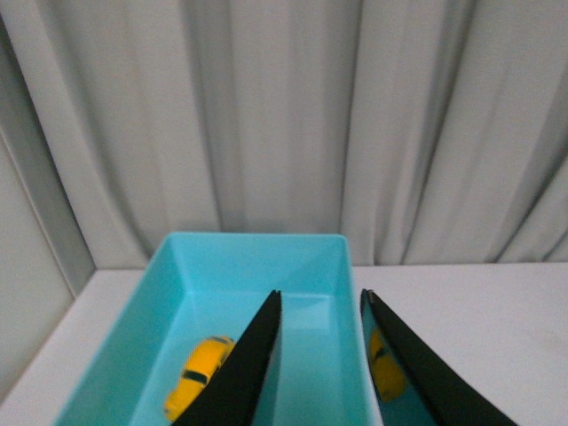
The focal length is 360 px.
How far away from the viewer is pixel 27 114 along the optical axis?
0.419 m

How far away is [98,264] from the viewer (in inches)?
21.80

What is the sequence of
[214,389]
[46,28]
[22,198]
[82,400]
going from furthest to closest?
[22,198] → [46,28] → [82,400] → [214,389]

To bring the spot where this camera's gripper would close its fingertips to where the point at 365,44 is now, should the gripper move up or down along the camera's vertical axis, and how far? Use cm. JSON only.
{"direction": "up", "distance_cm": 20.6}

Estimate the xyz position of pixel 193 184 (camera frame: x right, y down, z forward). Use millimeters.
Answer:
(-118, -45, 465)

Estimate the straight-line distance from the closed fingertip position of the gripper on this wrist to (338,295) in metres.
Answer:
0.390

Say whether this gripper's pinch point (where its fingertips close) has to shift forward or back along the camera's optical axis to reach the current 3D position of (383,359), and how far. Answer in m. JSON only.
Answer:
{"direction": "back", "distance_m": 0.022}

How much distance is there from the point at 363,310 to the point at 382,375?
0.019 m

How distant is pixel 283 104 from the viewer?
413 millimetres

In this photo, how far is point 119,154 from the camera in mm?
464

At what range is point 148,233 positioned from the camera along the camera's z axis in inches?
21.03

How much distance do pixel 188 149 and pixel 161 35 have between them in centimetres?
12.8

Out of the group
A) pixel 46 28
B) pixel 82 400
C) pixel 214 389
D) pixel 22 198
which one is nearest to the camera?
pixel 214 389

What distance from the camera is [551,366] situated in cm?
41.5

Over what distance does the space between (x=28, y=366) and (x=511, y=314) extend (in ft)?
2.068

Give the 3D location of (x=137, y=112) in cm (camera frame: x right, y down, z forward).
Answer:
(-17.9, -12.9, 43.0)

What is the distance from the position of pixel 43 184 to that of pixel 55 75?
0.460 feet

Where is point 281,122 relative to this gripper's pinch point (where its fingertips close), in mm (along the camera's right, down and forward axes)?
(-11, -137, 324)

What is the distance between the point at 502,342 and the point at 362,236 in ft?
0.723

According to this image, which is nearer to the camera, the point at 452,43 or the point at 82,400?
the point at 82,400

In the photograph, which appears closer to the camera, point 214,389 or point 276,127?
point 214,389

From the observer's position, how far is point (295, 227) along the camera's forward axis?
0.513m

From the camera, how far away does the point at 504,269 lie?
0.559 meters

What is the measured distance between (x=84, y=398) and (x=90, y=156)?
0.922 ft

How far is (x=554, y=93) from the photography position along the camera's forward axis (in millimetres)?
404

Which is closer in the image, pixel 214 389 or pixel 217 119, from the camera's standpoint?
pixel 214 389

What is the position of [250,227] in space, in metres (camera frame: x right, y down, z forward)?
(-0.047, 0.014, 0.512)
